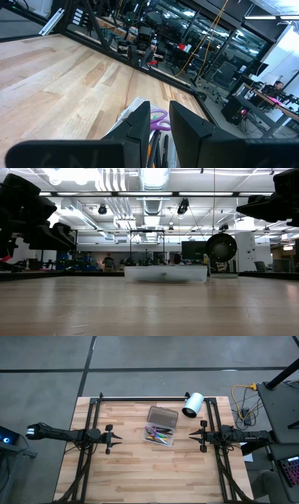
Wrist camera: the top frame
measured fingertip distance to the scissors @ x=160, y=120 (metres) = 0.292
